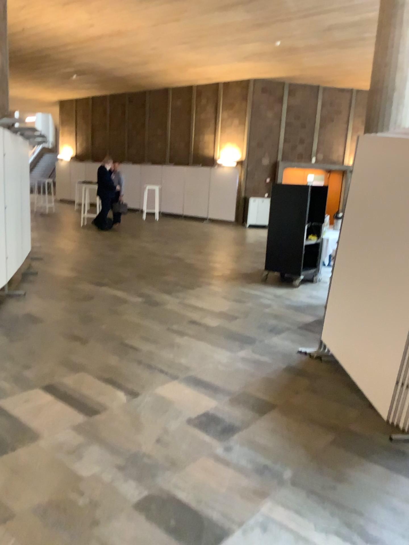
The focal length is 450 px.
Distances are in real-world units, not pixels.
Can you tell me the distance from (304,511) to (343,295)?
196 centimetres

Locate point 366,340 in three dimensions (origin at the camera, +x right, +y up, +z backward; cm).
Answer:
(116, -50, -326)

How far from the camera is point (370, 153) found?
332 centimetres

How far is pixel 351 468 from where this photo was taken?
2477 millimetres

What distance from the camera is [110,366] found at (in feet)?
11.8

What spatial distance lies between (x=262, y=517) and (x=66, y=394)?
1.63 meters

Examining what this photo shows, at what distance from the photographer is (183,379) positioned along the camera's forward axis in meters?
3.46

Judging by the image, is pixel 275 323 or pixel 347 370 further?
pixel 275 323

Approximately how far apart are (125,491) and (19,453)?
0.66m

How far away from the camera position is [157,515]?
2041 mm

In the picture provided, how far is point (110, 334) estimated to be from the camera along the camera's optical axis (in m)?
4.30

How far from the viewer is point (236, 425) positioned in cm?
284

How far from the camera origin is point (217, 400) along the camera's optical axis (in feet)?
10.4

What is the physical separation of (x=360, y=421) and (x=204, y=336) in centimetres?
178

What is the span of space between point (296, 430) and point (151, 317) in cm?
236

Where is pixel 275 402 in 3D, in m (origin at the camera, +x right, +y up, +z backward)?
(0.49, -0.93, -3.18)

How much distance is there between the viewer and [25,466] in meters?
2.32

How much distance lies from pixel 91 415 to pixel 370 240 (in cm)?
227

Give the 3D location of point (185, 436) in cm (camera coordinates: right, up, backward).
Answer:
(-12, -99, -269)
